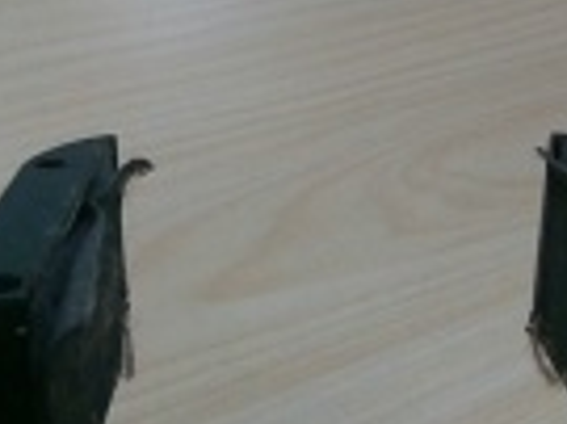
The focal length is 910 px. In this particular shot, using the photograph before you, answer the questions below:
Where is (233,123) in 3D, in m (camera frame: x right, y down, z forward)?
(-0.015, -0.027, 0.273)

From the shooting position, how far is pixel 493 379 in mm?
207

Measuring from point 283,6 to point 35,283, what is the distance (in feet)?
0.928

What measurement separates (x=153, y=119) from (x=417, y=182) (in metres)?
0.080

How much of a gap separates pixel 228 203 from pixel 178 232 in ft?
0.060

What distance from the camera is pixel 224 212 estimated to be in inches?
9.47

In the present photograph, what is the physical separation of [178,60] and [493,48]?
0.394 ft

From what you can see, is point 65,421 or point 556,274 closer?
point 65,421

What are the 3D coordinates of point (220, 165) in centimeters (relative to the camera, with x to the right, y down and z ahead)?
(-1.8, -1.3, 25.6)

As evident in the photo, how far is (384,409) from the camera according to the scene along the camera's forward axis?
7.73 inches

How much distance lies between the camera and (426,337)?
21.4 cm

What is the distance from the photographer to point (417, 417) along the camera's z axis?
196 millimetres

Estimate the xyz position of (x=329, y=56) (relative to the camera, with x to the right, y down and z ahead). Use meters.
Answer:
(0.016, -0.054, 0.315)

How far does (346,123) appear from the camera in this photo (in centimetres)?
28.2

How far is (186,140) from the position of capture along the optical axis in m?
0.263

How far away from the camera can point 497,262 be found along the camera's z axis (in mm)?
240

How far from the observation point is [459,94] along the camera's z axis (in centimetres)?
30.8

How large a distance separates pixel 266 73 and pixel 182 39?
0.034 m

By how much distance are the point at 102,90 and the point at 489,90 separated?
0.131 m
